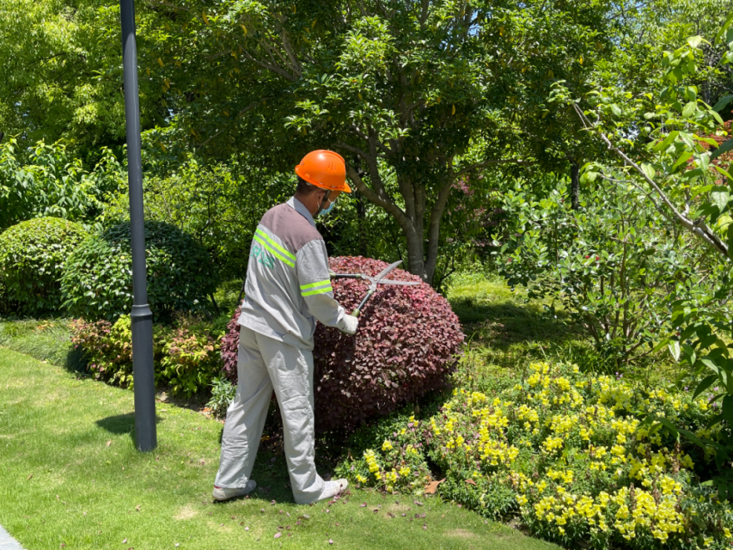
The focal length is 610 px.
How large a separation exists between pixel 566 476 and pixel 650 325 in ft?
6.90

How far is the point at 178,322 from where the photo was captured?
614 cm

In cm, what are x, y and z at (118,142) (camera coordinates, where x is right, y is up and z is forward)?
(-748, 398, 1841)

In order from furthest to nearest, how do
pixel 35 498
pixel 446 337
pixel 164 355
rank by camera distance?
pixel 164 355
pixel 446 337
pixel 35 498

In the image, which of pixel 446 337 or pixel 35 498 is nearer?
pixel 35 498

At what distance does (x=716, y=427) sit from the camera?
3881 millimetres

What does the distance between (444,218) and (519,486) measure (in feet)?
17.0

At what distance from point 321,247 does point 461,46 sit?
3903 mm

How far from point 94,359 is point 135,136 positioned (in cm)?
308

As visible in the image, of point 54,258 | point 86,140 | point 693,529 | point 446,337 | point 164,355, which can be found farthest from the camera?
point 86,140

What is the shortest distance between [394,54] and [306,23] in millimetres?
970

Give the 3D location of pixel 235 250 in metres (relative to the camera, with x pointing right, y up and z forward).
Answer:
(-1.93, 0.36, 8.96)

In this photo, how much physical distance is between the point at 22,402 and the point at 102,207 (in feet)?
19.6

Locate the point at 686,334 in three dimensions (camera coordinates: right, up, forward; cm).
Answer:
(165, -31, 313)

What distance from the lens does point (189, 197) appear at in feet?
28.2

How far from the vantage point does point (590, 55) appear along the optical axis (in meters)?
7.16

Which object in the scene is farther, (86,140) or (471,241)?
(86,140)

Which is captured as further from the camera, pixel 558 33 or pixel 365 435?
pixel 558 33

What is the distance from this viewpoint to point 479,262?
11125 mm

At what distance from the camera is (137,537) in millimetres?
3359

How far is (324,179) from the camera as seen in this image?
3781 mm

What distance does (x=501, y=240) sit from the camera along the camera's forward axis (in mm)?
11109

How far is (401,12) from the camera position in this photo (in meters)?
6.75
